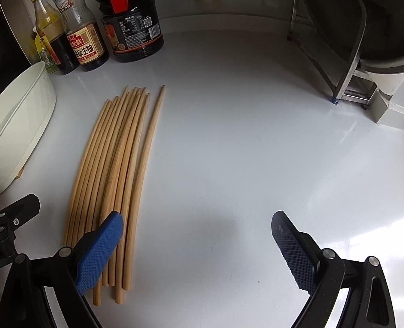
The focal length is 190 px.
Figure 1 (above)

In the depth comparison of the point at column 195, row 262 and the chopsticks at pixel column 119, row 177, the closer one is the point at column 195, row 262.
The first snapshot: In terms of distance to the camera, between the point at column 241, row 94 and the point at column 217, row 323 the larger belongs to the point at column 241, row 94.
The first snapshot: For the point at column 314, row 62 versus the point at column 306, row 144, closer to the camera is the point at column 306, row 144.
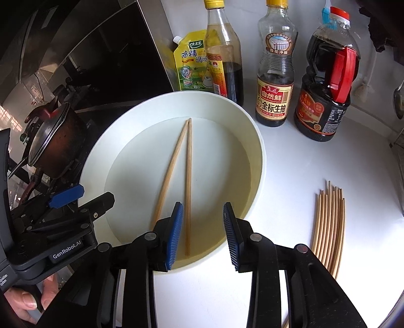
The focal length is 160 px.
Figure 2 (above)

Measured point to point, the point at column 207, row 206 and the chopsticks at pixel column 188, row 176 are 52 mm apart.
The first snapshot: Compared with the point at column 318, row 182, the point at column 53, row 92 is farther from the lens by 76 mm.
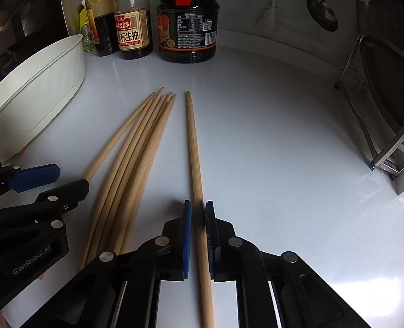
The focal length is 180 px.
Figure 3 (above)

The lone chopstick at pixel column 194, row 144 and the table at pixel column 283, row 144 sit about 92 mm from each other.
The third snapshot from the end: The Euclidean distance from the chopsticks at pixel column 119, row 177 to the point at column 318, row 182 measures 195 mm.
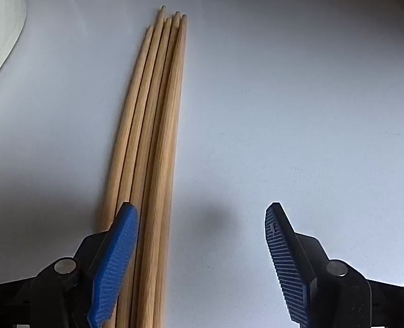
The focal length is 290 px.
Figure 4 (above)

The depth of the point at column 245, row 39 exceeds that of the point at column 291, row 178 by 47 mm.
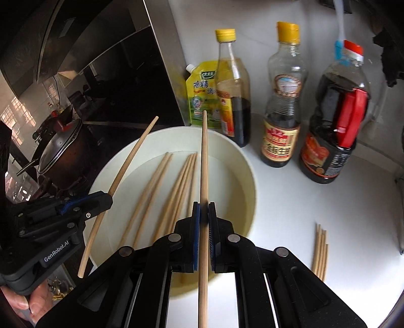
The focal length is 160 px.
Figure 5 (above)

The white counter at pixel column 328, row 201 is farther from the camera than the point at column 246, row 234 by 59 mm.
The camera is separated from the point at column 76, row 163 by 273 mm.
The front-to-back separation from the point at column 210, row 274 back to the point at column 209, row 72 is 186 mm.
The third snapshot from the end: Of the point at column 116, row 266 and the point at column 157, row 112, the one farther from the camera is the point at column 157, row 112.
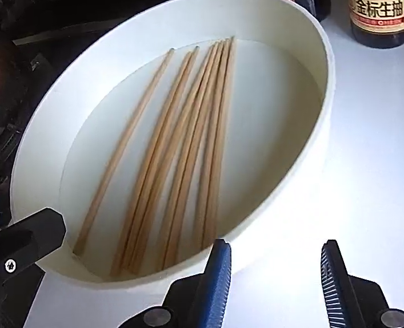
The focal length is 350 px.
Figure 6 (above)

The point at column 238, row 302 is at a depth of 231 mm.
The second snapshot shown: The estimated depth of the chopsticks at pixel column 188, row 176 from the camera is 227 mm.
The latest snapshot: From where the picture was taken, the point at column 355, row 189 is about 239 mm away.
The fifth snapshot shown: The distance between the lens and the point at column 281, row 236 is 208 mm.
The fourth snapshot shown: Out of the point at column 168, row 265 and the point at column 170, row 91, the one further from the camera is the point at column 170, row 91.
